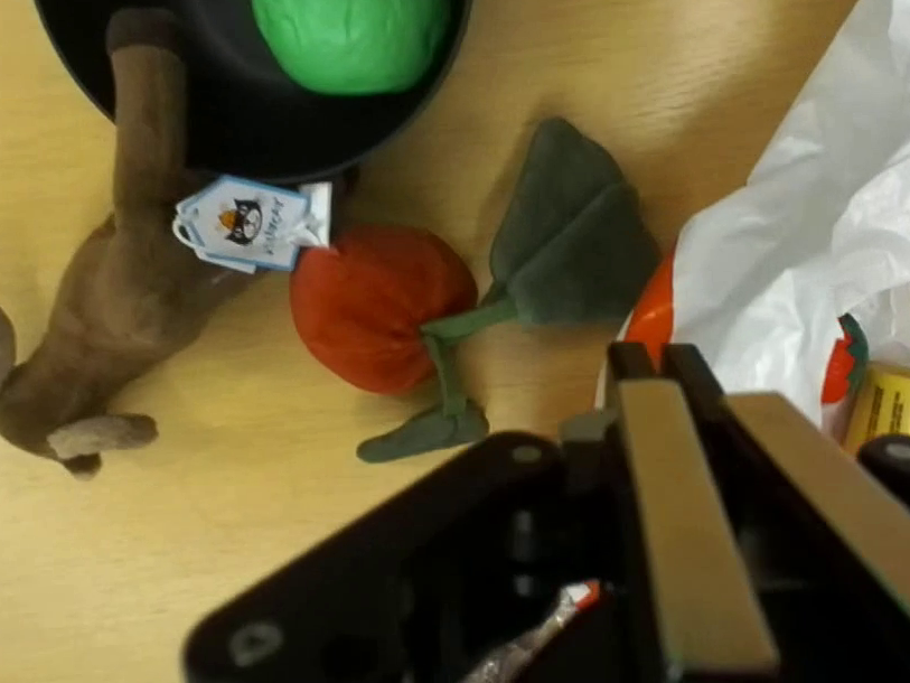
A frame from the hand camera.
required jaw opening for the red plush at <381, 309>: 0.059 meters.
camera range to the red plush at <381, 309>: 0.347 meters.
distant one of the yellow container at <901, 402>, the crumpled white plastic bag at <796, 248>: The yellow container.
